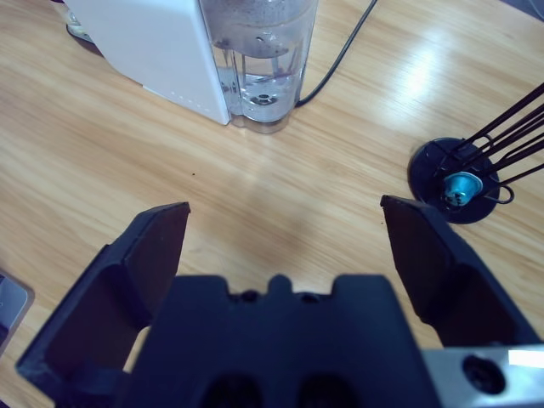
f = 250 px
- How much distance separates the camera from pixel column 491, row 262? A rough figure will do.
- 11 inches
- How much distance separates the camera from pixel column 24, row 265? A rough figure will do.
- 11 inches
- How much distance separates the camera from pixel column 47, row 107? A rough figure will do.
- 13 inches
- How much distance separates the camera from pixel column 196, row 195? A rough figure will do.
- 12 inches
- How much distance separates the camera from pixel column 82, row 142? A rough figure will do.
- 12 inches
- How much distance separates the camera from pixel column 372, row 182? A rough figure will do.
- 12 inches
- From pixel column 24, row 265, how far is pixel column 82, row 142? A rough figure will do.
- 6 inches
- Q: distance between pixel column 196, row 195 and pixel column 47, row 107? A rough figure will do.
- 9 inches
